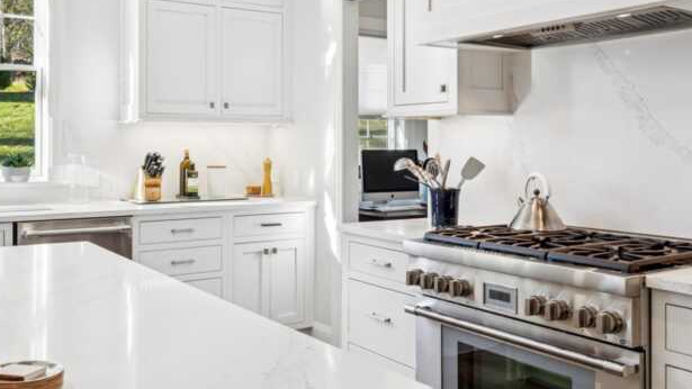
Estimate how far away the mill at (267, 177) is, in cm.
455.4
